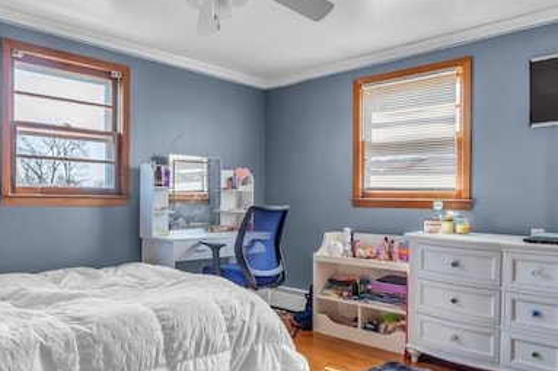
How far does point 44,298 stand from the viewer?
2108mm

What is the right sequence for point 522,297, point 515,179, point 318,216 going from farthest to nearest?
point 318,216
point 515,179
point 522,297

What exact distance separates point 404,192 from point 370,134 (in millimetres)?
614

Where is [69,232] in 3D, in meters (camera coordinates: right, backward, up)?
(-1.58, -3.33, -0.35)

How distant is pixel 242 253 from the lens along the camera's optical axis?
3.27 m

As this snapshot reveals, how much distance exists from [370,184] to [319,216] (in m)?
0.59

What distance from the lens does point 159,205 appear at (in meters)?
3.69

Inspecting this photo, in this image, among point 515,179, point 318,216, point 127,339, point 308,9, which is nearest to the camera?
point 127,339

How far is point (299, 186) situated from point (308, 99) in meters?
0.87

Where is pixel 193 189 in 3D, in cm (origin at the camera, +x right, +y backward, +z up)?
(-81, -424, -4)

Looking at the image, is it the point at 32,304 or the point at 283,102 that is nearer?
the point at 32,304

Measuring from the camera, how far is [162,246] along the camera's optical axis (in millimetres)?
3594

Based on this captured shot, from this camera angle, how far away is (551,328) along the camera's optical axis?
2783mm

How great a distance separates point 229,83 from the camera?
183 inches

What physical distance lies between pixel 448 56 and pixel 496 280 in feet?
5.81

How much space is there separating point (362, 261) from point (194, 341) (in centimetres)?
194

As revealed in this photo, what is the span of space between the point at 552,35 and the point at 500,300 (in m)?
1.79

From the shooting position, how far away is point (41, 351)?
5.35 ft

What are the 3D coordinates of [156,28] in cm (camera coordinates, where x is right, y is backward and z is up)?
(-92, -339, 117)

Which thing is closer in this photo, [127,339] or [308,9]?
[127,339]

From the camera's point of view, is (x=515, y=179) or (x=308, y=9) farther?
(x=515, y=179)

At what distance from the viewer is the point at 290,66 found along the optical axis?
14.7 feet

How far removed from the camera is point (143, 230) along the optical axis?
371cm
